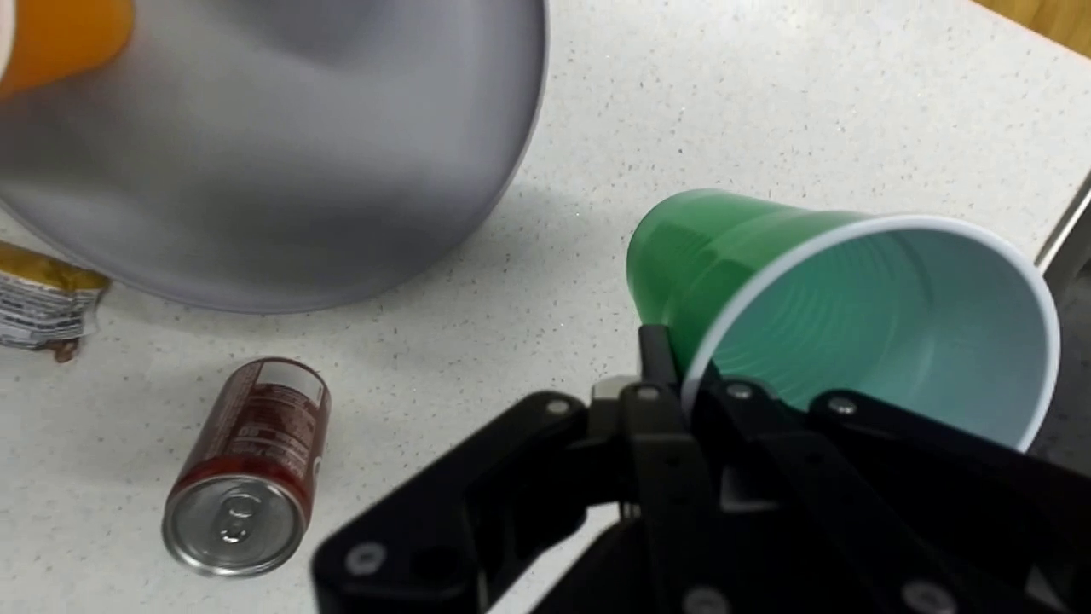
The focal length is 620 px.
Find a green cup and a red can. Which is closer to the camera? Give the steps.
Green cup: at (891, 308), depth ≈ 18.9 cm
Red can: at (240, 500), depth ≈ 25.3 cm
Comparison: 18.9 < 25.3
Answer: green cup
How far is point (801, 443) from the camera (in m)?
0.100
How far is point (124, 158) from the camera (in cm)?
28.6
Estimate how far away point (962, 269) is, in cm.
16.1
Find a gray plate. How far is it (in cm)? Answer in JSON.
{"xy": [259, 169], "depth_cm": 30.0}
